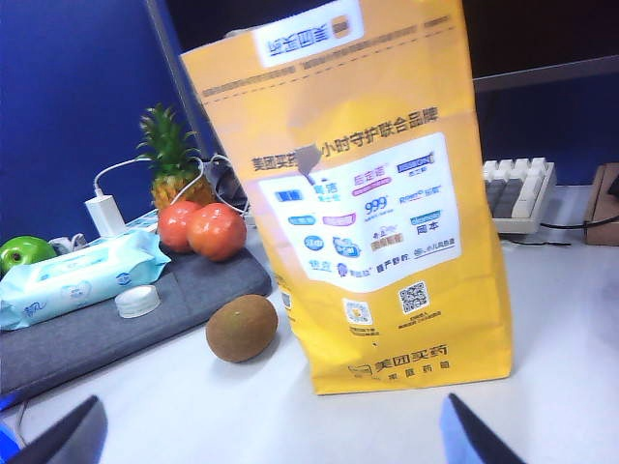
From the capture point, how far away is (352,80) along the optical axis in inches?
9.09

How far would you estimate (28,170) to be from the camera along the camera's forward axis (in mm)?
720

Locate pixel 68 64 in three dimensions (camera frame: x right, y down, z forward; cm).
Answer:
(-42.5, -28.7, 76.1)

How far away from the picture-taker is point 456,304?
303mm

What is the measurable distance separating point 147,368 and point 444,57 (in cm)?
40.2

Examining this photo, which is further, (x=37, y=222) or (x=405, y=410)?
(x=37, y=222)

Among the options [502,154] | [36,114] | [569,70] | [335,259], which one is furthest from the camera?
[36,114]

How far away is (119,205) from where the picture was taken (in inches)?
33.48

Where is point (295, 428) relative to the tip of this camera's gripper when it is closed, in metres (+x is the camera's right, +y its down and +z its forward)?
(-0.006, 0.114, 0.242)

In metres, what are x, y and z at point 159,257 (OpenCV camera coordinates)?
(-0.214, 0.037, 0.605)

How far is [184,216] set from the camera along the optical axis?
0.63m

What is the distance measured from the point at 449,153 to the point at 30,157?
0.72 m

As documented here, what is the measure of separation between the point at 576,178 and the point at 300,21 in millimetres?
539

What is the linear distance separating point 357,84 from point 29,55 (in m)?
0.71

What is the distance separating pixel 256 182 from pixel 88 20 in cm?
71.9

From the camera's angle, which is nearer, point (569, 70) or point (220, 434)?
point (220, 434)

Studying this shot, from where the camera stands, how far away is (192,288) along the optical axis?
0.55m

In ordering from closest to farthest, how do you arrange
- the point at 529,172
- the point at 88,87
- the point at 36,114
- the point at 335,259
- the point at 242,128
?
the point at 242,128 → the point at 335,259 → the point at 529,172 → the point at 36,114 → the point at 88,87

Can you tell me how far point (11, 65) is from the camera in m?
0.69

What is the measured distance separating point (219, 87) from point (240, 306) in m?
0.24

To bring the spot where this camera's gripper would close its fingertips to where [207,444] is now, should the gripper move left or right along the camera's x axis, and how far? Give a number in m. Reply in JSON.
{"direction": "left", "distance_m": 0.075}

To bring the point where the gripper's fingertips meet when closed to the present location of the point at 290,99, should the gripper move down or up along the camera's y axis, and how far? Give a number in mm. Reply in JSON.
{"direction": "up", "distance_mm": 107}

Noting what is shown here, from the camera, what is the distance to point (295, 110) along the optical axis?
0.24m

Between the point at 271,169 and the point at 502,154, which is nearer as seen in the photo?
the point at 271,169

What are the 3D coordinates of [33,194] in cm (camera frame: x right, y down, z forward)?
(-46.3, -5.9, 72.6)

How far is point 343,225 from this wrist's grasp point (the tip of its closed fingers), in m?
0.18

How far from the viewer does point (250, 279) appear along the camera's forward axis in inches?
20.91
